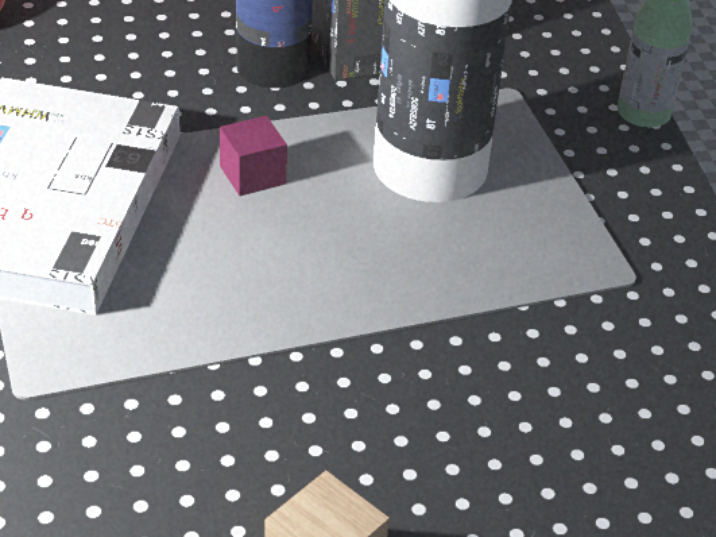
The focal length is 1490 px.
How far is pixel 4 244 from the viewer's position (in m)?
1.006

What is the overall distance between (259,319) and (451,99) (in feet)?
0.670

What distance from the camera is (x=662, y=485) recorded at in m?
0.920

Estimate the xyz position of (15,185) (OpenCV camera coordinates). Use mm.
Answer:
(-238, -58, 1051)

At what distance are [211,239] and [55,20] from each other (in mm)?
306

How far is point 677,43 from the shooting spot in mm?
1139

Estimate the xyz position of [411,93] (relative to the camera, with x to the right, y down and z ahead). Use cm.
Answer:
(3.8, -12.3, 104.5)

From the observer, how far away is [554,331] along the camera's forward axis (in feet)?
3.331

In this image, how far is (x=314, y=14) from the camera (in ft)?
4.049

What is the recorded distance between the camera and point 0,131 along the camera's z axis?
3.589ft

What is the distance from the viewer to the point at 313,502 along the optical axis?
2.746 feet

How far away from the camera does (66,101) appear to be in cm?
112.4

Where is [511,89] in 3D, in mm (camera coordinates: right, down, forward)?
(126, -147, 1216)

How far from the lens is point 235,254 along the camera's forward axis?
105.2 cm
